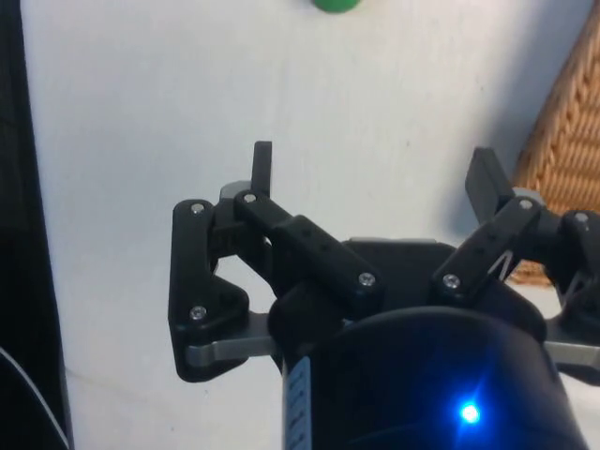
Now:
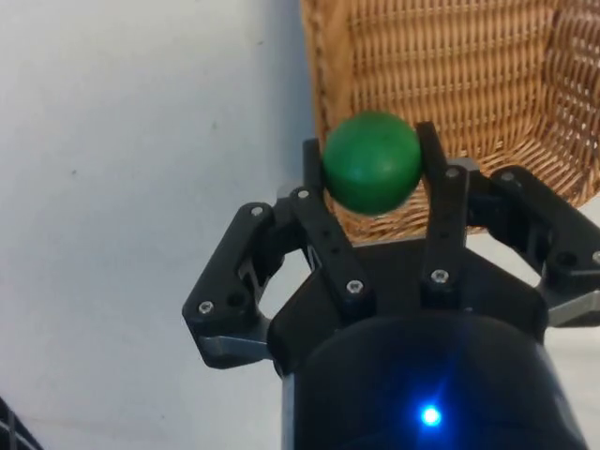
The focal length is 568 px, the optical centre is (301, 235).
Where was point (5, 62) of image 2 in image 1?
[271, 37]
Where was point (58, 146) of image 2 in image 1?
[271, 123]
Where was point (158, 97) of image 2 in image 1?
[380, 108]
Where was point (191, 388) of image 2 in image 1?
[248, 371]
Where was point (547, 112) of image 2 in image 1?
out of view
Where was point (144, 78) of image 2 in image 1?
[379, 89]
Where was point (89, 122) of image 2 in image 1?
[310, 110]
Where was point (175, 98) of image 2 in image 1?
[393, 113]
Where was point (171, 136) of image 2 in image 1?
[370, 142]
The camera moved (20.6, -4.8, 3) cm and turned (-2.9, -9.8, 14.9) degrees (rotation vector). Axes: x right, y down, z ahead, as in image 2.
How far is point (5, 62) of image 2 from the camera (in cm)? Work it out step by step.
Match in image 1: (271, 37)
Lens distortion: small
Without the rotation = (271, 37) rotated by (2.9, 9.8, -14.9) degrees = (313, 7)
Parallax in x = 313 - 5 = 308 px
Pixels from centre = 313 - 301 = 12 px
Depth = (focal length * move right - pixels from centre * move ahead) / parallax = (568 * 20.6 - 12 * 3) / 308 = (11700.8 - 36) / 308 = 11664.8 / 308 = 37.9 cm
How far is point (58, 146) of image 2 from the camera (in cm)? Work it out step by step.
Match in image 1: (271, 123)
Lens distortion: small
Without the rotation = (271, 123) rotated by (2.9, 9.8, -14.9) degrees = (336, 92)
Parallax in x = 336 - 58 = 278 px
Pixels from centre = 336 - 301 = 35 px
Depth = (focal length * move right - pixels from centre * move ahead) / parallax = (568 * 20.6 - 35 * 3) / 278 = (11700.8 - 105) / 278 = 11595.8 / 278 = 41.7 cm
